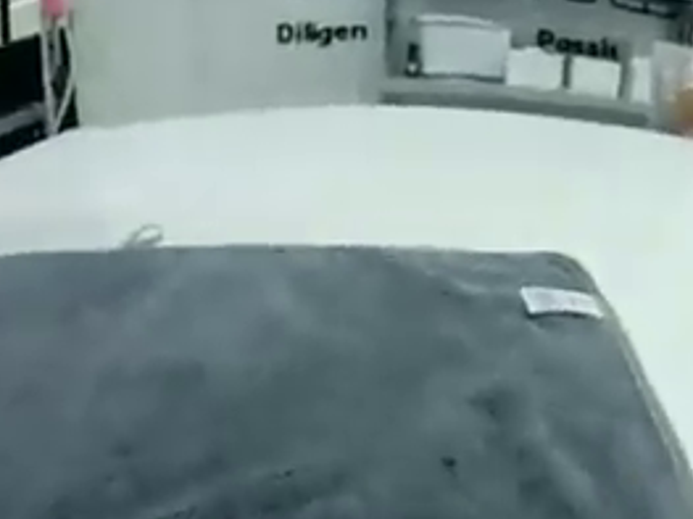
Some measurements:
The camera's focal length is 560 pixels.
Query: Would you say the spot at pixel column 293, row 27 lies more than 4.1m from where the camera is?
Result: No.
Query: Would you say the grey towel at pixel column 222, row 462 lies more than 0.1m from where the camera is?
Result: Yes.
Query: Would you say the spot at pixel column 349, row 19 lies more than 3.7m from where the camera is?
Result: No.
Query: Would you say the spot at pixel column 328, row 32 lies more than 1m from where the camera is?
Result: Yes.
Query: Would you say the spot at pixel column 54, row 111 lies more than 1m from where the camera is?
Result: Yes.
